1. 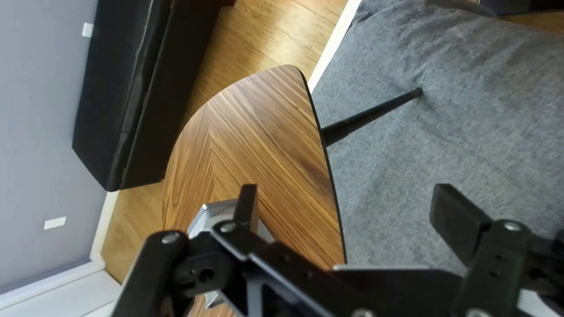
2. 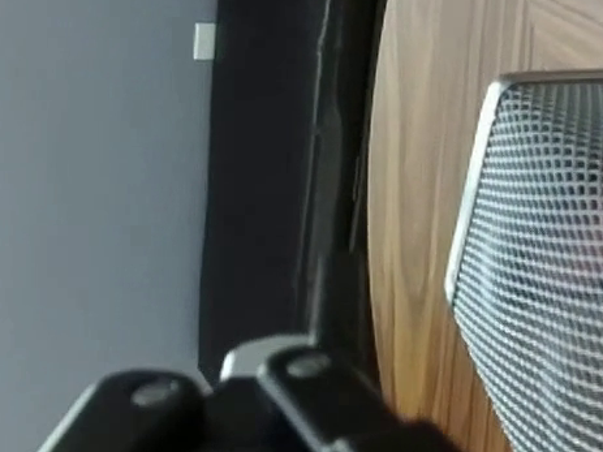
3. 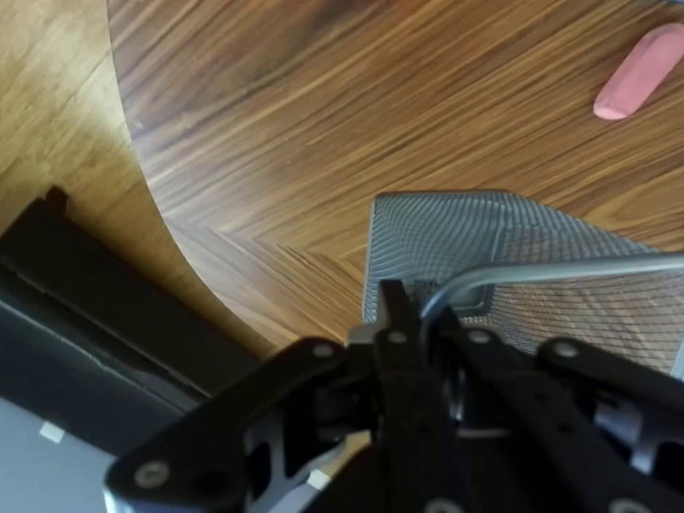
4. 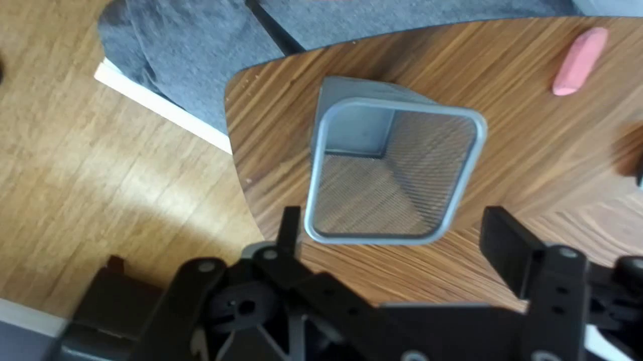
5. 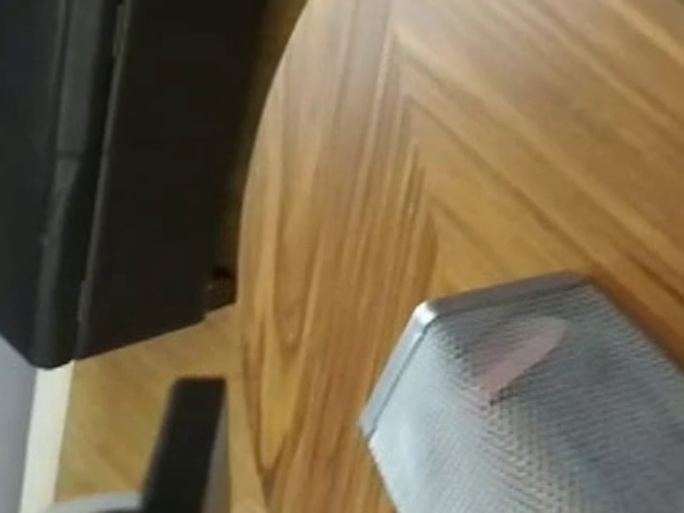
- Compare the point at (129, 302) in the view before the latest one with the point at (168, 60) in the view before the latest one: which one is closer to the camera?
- The point at (168, 60) in the view before the latest one.
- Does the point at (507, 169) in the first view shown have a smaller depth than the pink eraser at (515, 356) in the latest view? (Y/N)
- N.
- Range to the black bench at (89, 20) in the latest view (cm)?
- 172 centimeters.
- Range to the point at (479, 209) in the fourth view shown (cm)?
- 40 centimeters.
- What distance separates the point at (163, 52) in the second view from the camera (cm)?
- 195 centimeters.
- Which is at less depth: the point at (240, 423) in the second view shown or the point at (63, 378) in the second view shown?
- The point at (240, 423) in the second view shown.
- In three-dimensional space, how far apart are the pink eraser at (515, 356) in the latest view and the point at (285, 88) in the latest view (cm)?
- 20 centimeters.
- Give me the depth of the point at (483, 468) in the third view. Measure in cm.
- 9 centimeters.
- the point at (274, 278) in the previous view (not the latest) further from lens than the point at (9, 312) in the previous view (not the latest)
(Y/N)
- N.
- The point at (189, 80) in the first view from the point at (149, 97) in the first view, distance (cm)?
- 25 centimeters.
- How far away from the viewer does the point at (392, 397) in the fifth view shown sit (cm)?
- 40 centimeters.
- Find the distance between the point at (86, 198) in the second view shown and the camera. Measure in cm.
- 200 centimeters.
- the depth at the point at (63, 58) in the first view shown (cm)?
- 175 centimeters.
